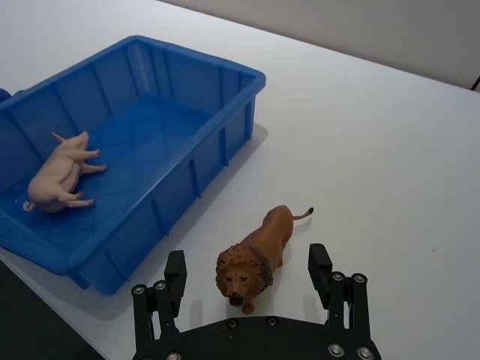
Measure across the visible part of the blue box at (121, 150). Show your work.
True size ≈ 18.1 cm
Endpoints: (42, 81), (187, 208)
Apparent size = √((187 - 42)² + (208 - 81)²) = 193 px
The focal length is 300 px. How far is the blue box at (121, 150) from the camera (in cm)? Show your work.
Distance = focal length · true size / apparent size = 300 · 18.1 / 193 = 28.1 cm
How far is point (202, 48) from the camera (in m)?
0.48
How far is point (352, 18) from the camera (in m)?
0.44
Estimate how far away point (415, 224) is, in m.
0.26
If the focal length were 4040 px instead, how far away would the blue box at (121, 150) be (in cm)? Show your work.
Distance = focal length · true size / apparent size = 4040 · 18.1 / 193 = 378.9 cm
